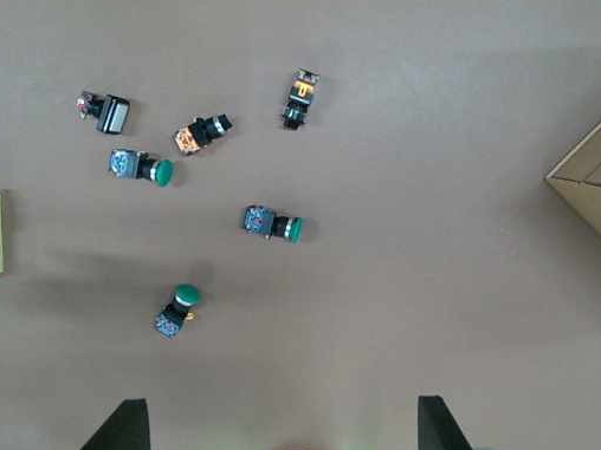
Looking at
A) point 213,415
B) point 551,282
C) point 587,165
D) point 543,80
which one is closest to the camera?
point 587,165

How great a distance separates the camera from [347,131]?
0.638 meters

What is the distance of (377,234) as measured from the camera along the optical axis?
0.663 m

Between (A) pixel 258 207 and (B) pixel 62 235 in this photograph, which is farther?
(B) pixel 62 235

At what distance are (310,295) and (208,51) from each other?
1.227 feet

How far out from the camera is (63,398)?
74.5cm

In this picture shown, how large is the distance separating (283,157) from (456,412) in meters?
0.483

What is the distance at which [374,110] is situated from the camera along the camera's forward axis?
630 mm

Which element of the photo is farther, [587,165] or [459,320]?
[459,320]

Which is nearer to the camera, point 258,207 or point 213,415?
point 258,207

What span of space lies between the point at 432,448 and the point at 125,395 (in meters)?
0.717

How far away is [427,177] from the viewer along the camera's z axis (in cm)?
64.3

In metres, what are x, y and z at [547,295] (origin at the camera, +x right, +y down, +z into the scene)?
(0.368, 0.106, 0.666)

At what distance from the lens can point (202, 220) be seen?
673 mm

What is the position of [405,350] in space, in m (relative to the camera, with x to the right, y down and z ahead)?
(0.161, 0.193, 0.695)

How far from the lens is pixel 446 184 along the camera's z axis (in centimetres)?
64.4

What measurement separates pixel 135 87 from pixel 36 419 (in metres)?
0.566

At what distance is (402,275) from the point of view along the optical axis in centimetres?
67.3

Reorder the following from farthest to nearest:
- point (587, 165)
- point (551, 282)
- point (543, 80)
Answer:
point (551, 282)
point (543, 80)
point (587, 165)

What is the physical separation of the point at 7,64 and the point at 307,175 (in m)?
0.442

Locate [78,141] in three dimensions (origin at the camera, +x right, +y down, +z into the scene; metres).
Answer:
(-0.316, -0.119, 0.662)

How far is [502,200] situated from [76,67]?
623mm

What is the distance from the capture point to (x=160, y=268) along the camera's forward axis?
69.2 cm
